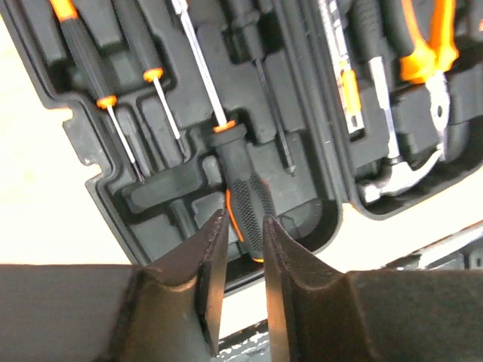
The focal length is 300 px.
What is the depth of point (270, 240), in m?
0.112
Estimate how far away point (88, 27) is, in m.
0.158
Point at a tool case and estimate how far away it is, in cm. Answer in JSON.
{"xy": [152, 215], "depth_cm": 19.1}
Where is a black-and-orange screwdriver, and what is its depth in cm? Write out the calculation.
Position in the image: (83, 49)
Endpoints: (90, 94), (109, 84)
Span in the image = sqrt((109 - 90)^2 + (94 - 84)^2) = 21 px
Actual span: about 1.2 cm
Distance = focal length * actual span / span in the image = 300 * 1.2 / 21 = 17.1 cm
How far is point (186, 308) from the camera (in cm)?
6.0
